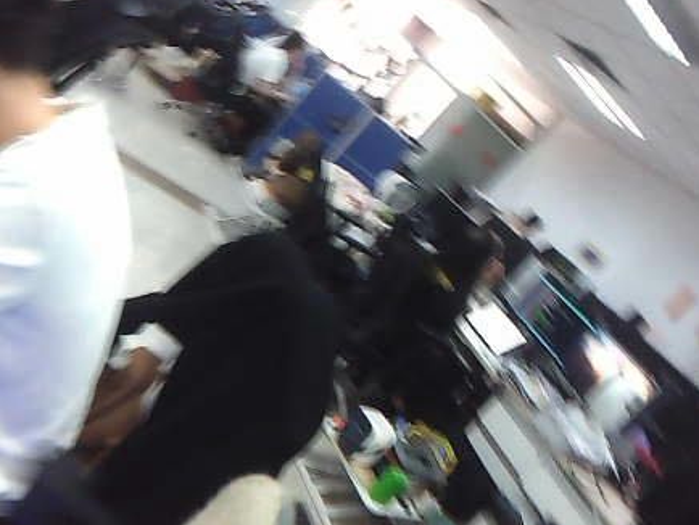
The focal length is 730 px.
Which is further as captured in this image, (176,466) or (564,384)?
(564,384)

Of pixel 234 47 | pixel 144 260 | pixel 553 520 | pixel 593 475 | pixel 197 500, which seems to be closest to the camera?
pixel 197 500

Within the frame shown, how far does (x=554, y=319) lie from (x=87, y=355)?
3325 millimetres

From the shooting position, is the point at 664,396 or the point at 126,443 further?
the point at 664,396

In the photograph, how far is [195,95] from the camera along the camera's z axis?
697.7 centimetres

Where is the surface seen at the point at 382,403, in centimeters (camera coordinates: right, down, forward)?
(16.8, 71.5, 377.0)

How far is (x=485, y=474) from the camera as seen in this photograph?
10.694 ft

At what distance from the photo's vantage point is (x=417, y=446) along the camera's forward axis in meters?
3.087

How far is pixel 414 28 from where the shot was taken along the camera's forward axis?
736.9 centimetres

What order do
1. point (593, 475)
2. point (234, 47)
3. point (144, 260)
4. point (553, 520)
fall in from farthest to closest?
point (234, 47), point (144, 260), point (593, 475), point (553, 520)

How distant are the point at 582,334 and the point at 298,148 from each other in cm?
192.6

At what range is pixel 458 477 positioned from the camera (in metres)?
3.241

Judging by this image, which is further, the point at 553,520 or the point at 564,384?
the point at 564,384

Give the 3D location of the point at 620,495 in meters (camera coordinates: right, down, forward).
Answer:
(1.165, 0.996, 3.226)

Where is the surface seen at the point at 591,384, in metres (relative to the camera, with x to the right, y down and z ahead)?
(1.188, 0.593, 3.642)

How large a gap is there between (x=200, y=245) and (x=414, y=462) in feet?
7.471

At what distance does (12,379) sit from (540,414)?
2713 mm

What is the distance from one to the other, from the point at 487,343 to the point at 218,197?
2687 millimetres

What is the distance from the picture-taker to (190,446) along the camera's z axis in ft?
3.596

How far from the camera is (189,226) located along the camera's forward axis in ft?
15.837

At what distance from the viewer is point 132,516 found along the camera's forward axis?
1.089 meters

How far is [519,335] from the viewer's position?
158.99 inches

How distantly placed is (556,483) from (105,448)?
227.9 centimetres
